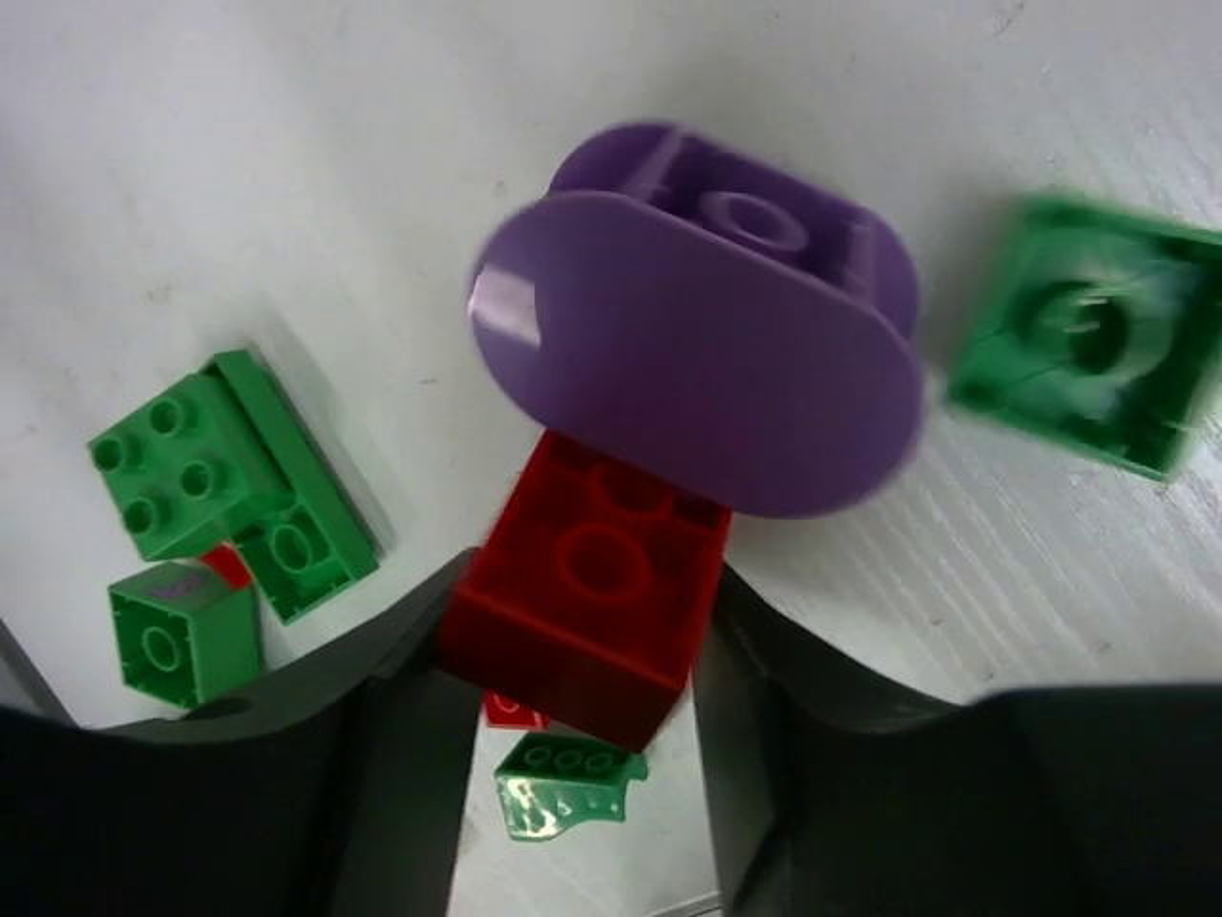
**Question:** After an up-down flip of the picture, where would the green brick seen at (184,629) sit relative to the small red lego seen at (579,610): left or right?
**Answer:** Left.

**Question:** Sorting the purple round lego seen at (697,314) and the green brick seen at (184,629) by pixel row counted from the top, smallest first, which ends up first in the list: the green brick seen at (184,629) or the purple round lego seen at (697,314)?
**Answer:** The purple round lego.

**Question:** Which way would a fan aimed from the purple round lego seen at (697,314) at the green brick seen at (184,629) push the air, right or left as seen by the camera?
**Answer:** Left.

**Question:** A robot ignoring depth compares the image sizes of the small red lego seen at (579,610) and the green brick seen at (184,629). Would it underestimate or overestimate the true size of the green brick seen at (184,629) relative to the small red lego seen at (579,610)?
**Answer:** Underestimate.

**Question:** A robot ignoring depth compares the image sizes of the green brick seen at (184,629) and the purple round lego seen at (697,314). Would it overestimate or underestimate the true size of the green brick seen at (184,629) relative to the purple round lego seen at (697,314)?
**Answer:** Underestimate.

